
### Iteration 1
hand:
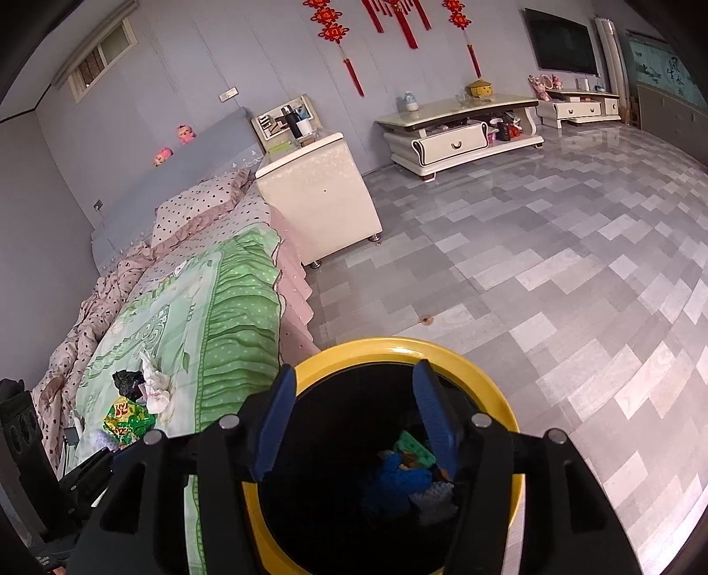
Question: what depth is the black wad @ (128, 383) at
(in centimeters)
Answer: About 46 cm.

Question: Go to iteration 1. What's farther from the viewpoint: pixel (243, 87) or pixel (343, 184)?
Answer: Pixel (243, 87).

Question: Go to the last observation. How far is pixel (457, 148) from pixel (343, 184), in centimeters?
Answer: About 105 cm.


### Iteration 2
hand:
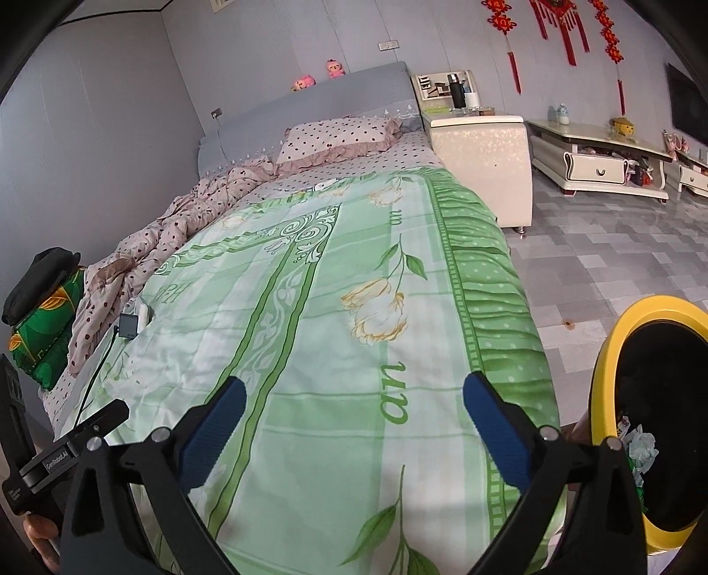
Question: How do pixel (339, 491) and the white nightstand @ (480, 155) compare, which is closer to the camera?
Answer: Pixel (339, 491).

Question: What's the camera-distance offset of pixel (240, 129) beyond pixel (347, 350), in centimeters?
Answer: About 157 cm.

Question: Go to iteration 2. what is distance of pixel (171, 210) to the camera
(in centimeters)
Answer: About 155 cm.

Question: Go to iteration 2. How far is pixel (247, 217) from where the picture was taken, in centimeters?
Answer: About 86 cm.

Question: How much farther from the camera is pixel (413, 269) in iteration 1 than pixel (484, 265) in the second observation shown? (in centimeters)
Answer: 84 cm.

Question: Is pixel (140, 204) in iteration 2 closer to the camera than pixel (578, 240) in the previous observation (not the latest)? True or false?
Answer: False.

